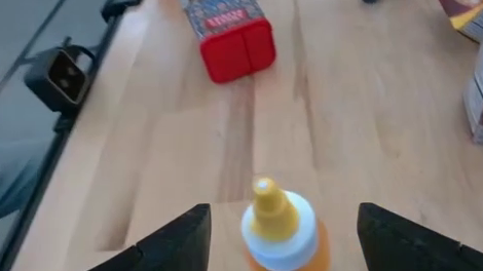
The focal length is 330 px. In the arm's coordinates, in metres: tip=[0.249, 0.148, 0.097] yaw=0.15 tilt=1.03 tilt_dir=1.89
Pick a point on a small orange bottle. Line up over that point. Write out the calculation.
Small orange bottle: at (283, 242)
Where the gripper would land: (283, 216)
Gap right in the picture ≈ -0.003 m
Gap up in the picture ≈ -0.006 m
Picture right, in the arm's axes = (cos(yaw), sin(yaw)) = (cos(0.15), sin(0.15)) = (0.989, 0.149)
Picture up, in the arm's axes = (-sin(yaw), cos(yaw)) = (-0.149, 0.989)
Move = gap right × picture right + gap up × picture up = -0.003 × (0.989, 0.149) + (-0.006) × (-0.149, 0.989) = (-0.002, -0.006) m
New position = tip + move = (0.249, 0.148) + (-0.002, -0.006) = (0.247, 0.142) m
Distance to move = √((-0.002)² + (-0.006)²) = 0.006 m
Lined up before moving (within 0.02 m)? 0.006 < 0.02, so yes
